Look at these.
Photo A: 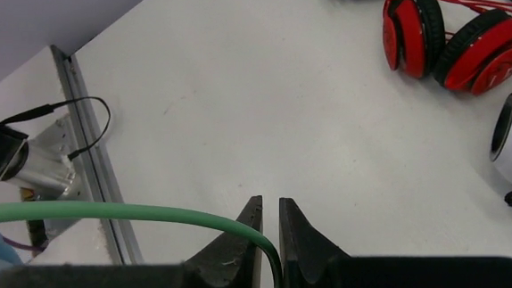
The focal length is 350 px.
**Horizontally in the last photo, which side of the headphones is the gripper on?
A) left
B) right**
A)

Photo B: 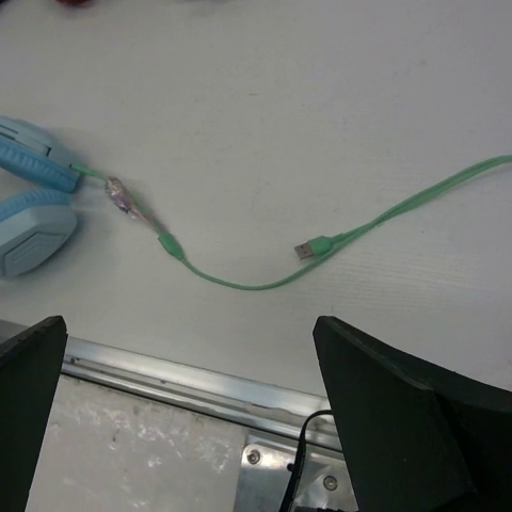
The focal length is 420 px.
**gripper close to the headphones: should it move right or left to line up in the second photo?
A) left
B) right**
A)

